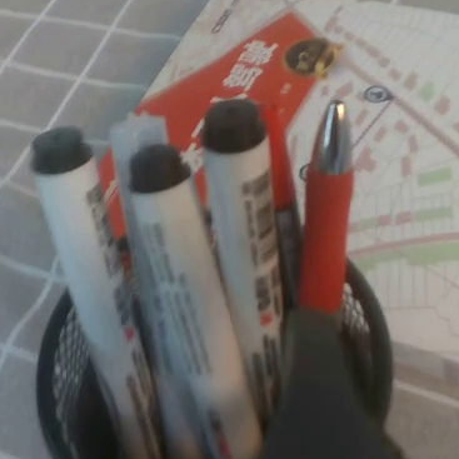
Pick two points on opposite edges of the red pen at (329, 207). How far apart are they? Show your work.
True size ~ 1.1 cm
Opposite edges: (305, 206), (349, 208)
Size in the image = sqrt((349 - 305)**2 + (208 - 206)**2) = 44 px
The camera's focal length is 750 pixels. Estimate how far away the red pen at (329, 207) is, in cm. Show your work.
Distance from the camera = focal length * true size / size in the image = 750 * 1.1 / 44 = 18.8 cm
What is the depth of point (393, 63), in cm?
35.9
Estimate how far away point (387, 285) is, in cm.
29.1
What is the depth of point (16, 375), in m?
0.31
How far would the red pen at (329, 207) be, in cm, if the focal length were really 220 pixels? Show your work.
Distance from the camera = focal length * true size / size in the image = 220 * 1.1 / 44 = 5.5 cm
